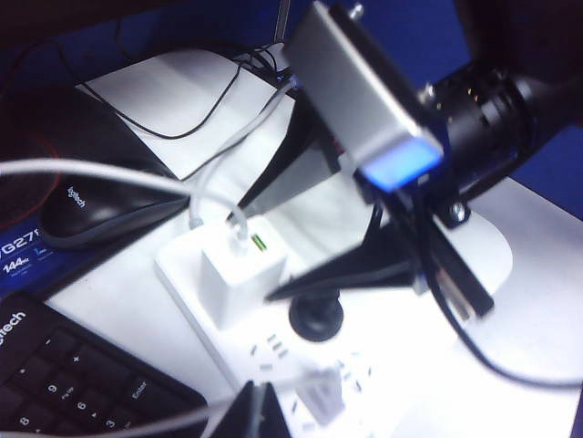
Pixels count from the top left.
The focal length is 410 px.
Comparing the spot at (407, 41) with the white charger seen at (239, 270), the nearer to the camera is the white charger seen at (239, 270).
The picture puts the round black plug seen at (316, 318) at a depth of 28.0 cm.
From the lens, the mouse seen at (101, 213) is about 29.8 cm away.
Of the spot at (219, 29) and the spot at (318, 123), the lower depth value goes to the spot at (318, 123).
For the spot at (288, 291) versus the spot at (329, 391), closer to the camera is the spot at (288, 291).
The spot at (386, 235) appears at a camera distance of 20.6 cm.
